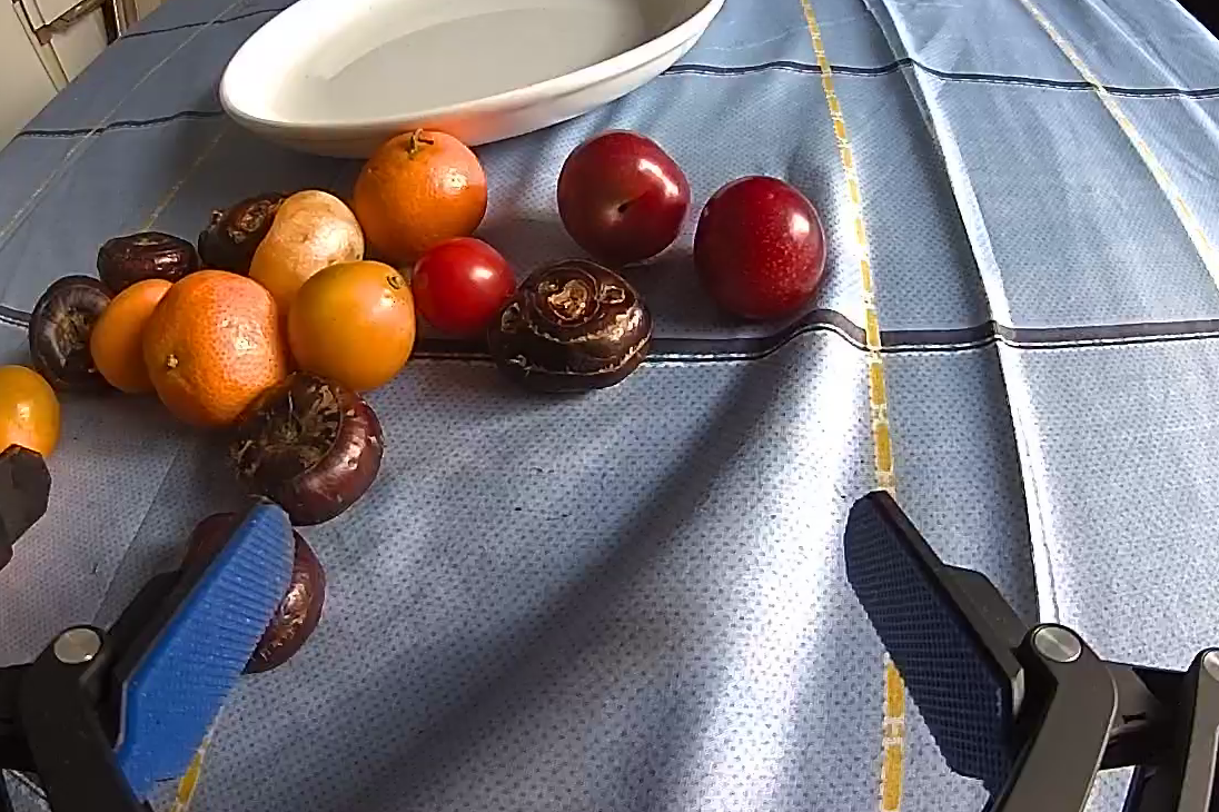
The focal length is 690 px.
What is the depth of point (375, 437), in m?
0.168
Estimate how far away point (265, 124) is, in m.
0.247
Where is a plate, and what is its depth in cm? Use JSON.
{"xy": [496, 33], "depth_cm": 34.9}
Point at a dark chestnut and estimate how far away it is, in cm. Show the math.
Location: (576, 325)
Edges: (527, 386), (620, 275)
Apparent size = sqrt((620 - 527)^2 + (386 - 275)^2) = 145 px
Physical size: about 3.9 cm
Distance = focal length * physical size / apparent size = 690 * 3.9 / 145 = 18.6 cm
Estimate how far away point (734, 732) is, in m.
0.116
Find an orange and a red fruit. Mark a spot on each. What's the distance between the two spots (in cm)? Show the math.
Orange: pixel (422, 189), depth: about 21.1 cm
Red fruit: pixel (762, 239), depth: about 17.8 cm
Offset in the image plane: about 10.0 cm
Depth offset = 21.1 - 17.8 = 3.3 cm
Total distance = sqrt(offset in the image plane^2 + depth offset^2) = sqrt(10.0^2 + 3.3^2) = 10.5 cm
